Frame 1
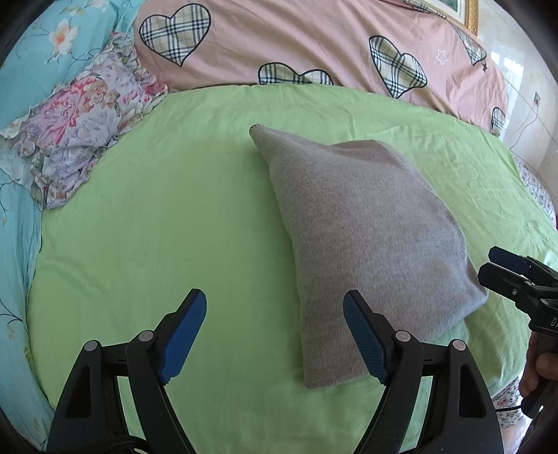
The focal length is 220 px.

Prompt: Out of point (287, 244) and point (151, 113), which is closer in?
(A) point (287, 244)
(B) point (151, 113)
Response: (A) point (287, 244)

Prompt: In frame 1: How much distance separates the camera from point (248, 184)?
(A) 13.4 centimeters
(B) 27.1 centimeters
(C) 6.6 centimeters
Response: (B) 27.1 centimeters

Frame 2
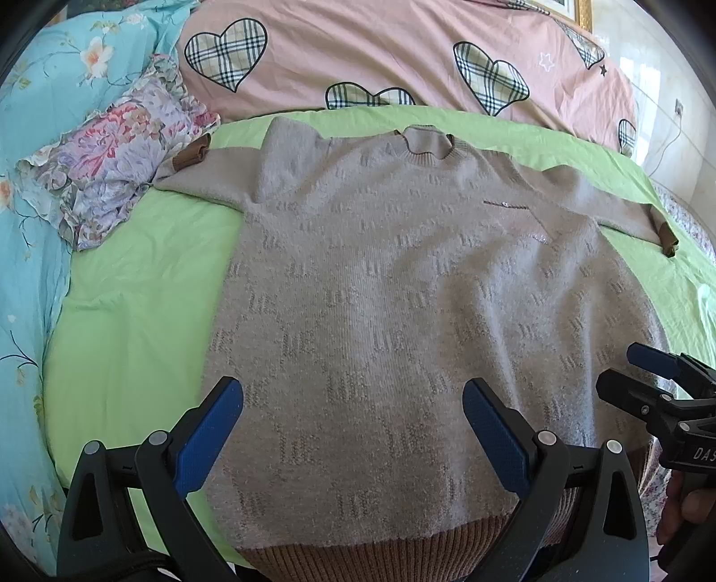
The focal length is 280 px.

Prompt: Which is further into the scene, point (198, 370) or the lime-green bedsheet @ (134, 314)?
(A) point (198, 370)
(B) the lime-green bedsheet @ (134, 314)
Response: (B) the lime-green bedsheet @ (134, 314)

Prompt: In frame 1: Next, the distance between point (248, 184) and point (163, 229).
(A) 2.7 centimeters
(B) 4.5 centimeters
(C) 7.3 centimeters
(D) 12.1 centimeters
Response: (D) 12.1 centimeters

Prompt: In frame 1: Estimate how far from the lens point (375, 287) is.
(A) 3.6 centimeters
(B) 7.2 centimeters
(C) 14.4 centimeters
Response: (C) 14.4 centimeters

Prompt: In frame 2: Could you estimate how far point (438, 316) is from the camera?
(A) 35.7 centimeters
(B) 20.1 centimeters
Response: (B) 20.1 centimeters

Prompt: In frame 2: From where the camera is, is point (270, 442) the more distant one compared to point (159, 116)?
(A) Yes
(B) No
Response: (B) No

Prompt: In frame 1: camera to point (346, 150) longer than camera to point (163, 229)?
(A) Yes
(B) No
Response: (A) Yes

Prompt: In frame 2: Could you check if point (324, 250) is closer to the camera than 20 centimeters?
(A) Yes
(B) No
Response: (B) No

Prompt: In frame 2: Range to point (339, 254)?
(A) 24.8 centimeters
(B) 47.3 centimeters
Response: (A) 24.8 centimeters

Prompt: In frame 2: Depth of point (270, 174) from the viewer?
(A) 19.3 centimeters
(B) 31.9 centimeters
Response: (B) 31.9 centimeters

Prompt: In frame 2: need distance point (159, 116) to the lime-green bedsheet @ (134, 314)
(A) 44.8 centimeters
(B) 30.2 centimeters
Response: (A) 44.8 centimeters

